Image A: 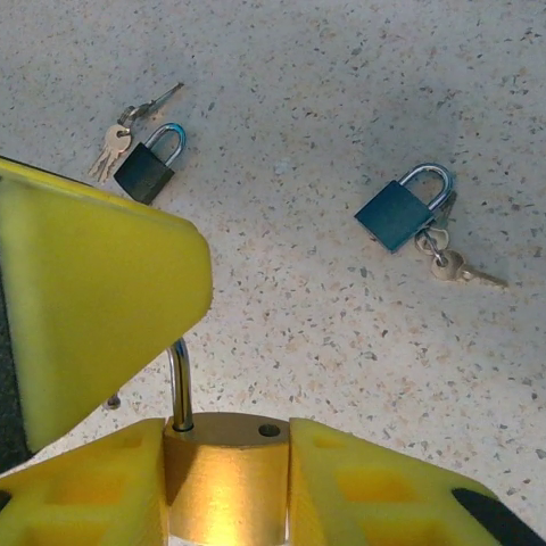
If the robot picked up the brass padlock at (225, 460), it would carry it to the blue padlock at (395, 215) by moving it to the right in the frame.
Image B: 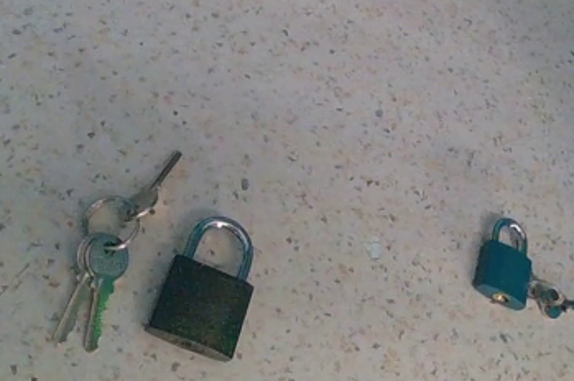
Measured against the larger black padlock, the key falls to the left in the image.
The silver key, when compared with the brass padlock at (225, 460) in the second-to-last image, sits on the left.
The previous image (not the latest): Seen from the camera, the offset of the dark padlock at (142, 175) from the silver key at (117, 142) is 21mm right, 27mm down and 24mm back.
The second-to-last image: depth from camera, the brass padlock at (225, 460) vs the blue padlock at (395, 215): closer
